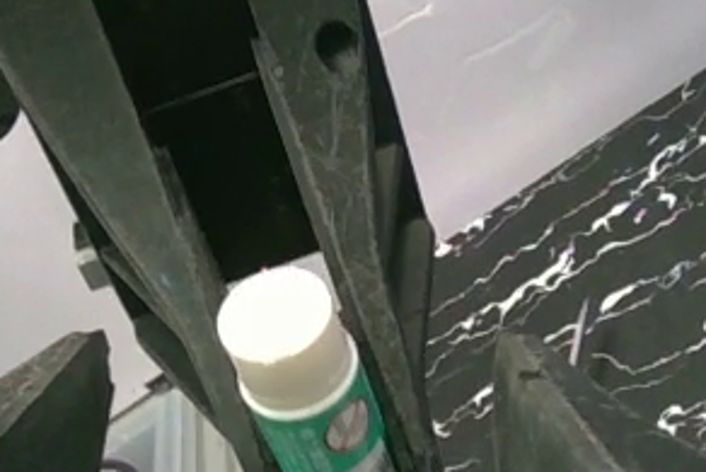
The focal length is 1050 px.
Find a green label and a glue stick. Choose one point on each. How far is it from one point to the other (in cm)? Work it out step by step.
Green label: pixel (330, 453), depth: about 16.7 cm
Glue stick: pixel (286, 340), depth: about 15.5 cm
Difference across the image: about 2.0 cm
Depth difference = 16.7 - 15.5 = 1.2 cm
Straight-line distance = sqrt(difference across the image^2 + depth difference^2) = sqrt(2.0^2 + 1.2^2) = 2.3 cm
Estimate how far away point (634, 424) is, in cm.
10.4
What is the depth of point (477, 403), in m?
0.656
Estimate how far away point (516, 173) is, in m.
0.781
